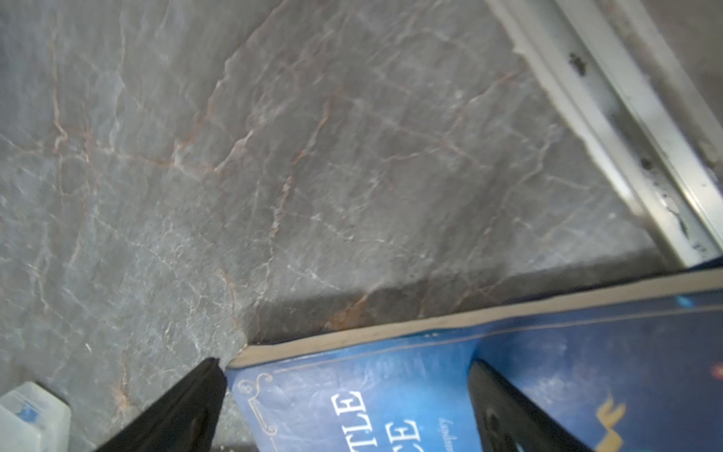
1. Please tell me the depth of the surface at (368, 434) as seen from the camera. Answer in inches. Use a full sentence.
From where the picture was taken, the surface at (368, 434) is about 4.3 inches away.
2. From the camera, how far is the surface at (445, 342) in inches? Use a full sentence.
Relative to the camera, the surface at (445, 342) sits at a depth of 3.5 inches.
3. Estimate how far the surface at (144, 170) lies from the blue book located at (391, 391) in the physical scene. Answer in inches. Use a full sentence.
The distance separating the blue book located at (391, 391) and the surface at (144, 170) is roughly 5.6 inches.
